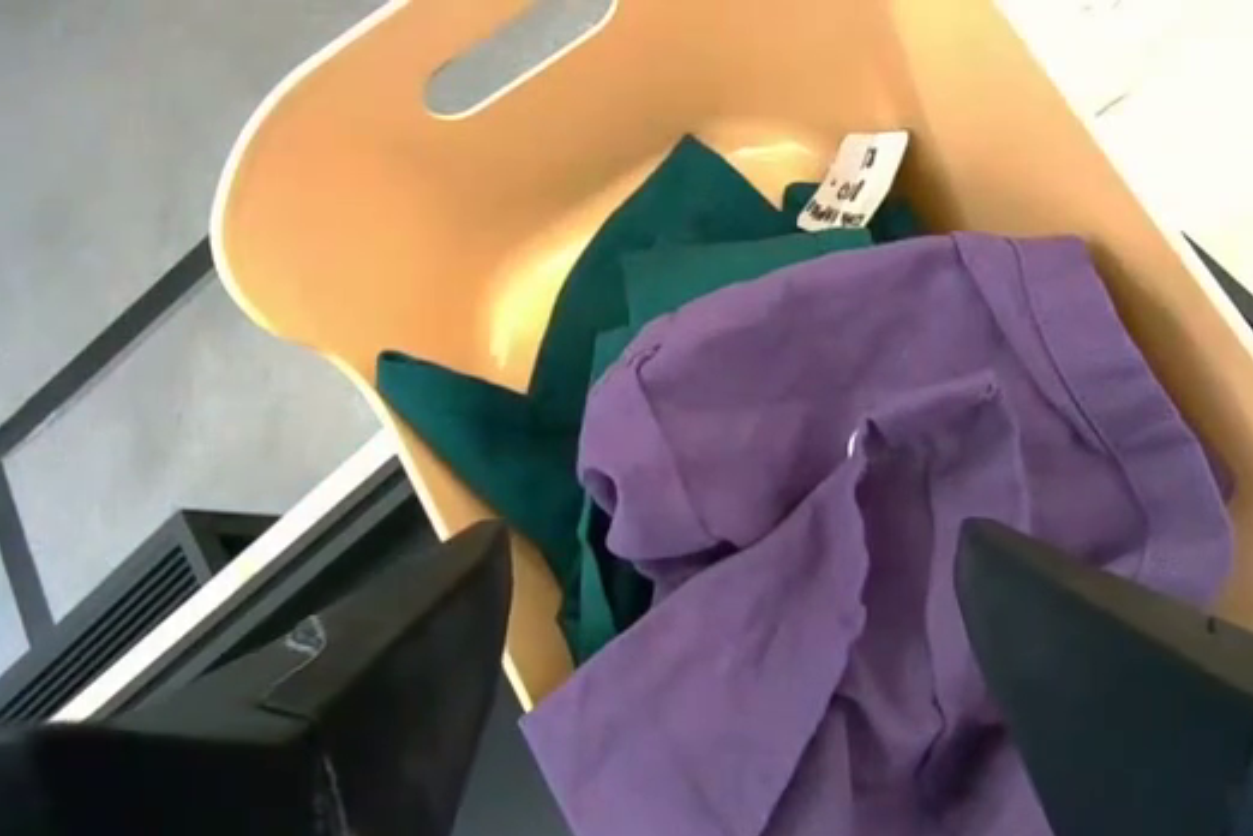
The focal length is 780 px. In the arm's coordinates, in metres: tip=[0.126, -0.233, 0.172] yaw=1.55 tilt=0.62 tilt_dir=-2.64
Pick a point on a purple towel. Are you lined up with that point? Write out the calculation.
Purple towel: pixel (874, 553)
Spot straight below the gripper: (829, 566)
Offset right in the picture ≈ 0.009 m
Offset up in the picture ≈ 0.003 m
Picture right, in the arm's axes = (cos(yaw), sin(yaw)) = (cos(1.55), sin(1.55)) = (0.021, 1.000)
Picture up, in the arm's axes = (-sin(yaw), cos(yaw)) = (-1.000, 0.021)
Move = offset right * picture right + offset up * picture up = 0.009 * (0.021, 1.000) + 0.003 * (-1.000, 0.021) = (-0.003, 0.009) m
Goal = tip + move = (0.126, -0.233) + (-0.003, 0.009) = (0.123, -0.224) m
Length of the move = sqrt((-0.003)^2 + 0.009^2) = 0.009 m
Lined up (within 0.02 m)? 0.009 < 0.02, so yes
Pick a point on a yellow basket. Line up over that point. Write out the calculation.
Yellow basket: pixel (322, 217)
Spot straight below the gripper: (829, 566)
Offset right in the picture ≈ -0.135 m
Offset up in the picture ≈ 0.094 m
Picture right, in the arm's axes = (cos(yaw), sin(yaw)) = (cos(1.55), sin(1.55)) = (0.021, 1.000)
Picture up, in the arm's axes = (-sin(yaw), cos(yaw)) = (-1.000, 0.021)
Move = offset right * picture right + offset up * picture up = -0.135 * (0.021, 1.000) + 0.094 * (-1.000, 0.021) = (-0.097, -0.133) m
Goal = tip + move = (0.126, -0.233) + (-0.097, -0.133) = (0.029, -0.366) m
Length of the move = sqrt((-0.097)^2 + (-0.133)^2) = 0.165 m
Lined up before the move (within 0.02 m)? 0.165 >= 0.02, so no
